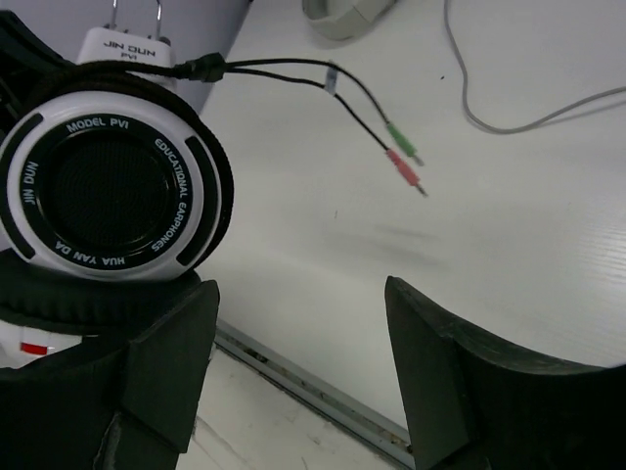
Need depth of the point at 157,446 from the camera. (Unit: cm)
9.3
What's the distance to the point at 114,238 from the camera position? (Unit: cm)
16.1
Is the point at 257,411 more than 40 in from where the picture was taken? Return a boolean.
false
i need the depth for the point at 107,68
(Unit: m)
0.171
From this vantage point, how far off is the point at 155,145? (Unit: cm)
16.2
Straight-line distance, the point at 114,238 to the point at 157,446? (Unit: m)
0.096
